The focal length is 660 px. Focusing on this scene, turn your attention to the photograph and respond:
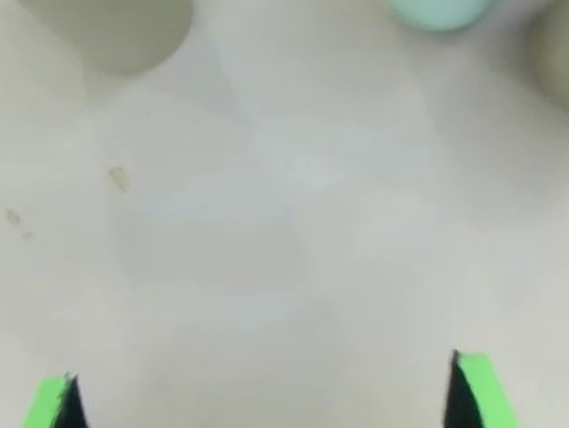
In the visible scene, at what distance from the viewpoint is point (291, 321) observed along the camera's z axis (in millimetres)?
306

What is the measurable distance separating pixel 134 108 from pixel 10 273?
0.343 feet

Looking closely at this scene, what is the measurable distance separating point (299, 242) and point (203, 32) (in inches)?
4.54

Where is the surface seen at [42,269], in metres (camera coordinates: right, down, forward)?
(-0.119, 0.028, 0.312)

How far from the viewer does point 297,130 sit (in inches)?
12.44

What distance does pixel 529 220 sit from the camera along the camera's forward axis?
0.307 m

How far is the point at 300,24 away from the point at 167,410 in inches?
7.84

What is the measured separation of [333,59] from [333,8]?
0.027 metres

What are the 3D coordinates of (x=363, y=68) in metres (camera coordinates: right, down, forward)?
(0.039, -0.070, 0.318)

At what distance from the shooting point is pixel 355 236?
309 millimetres

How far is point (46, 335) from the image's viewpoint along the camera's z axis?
309 mm

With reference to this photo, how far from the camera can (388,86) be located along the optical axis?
0.316m

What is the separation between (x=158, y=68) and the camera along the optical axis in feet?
1.056

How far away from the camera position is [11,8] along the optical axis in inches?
12.97

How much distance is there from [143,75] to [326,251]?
125mm

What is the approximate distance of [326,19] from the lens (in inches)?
12.65

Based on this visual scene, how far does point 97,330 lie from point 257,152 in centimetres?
11.5

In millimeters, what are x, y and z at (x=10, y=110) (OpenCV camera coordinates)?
(-142, -54, 323)
